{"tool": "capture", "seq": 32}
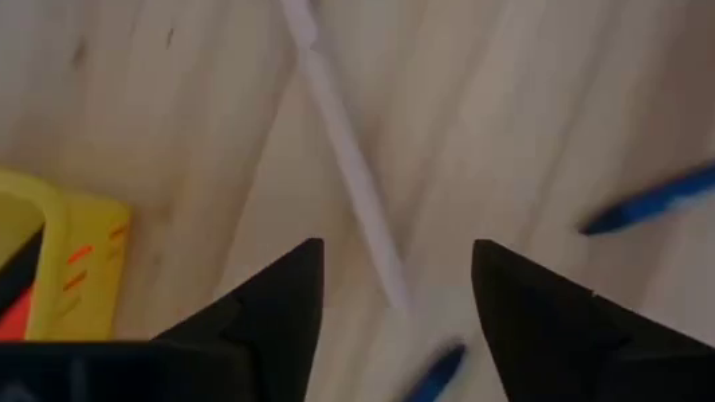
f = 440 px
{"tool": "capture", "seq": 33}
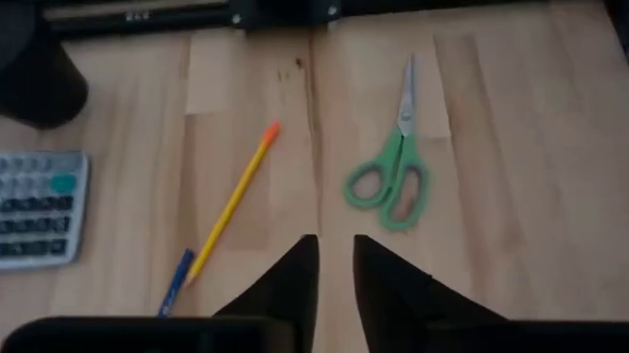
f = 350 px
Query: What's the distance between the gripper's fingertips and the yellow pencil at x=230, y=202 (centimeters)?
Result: It measures 24.4 cm.
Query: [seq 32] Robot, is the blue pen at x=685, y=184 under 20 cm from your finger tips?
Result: yep
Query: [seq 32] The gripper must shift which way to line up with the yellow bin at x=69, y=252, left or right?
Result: That's left.
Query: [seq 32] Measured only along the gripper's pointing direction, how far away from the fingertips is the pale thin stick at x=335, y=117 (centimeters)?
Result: The pale thin stick at x=335, y=117: 4.5 cm.
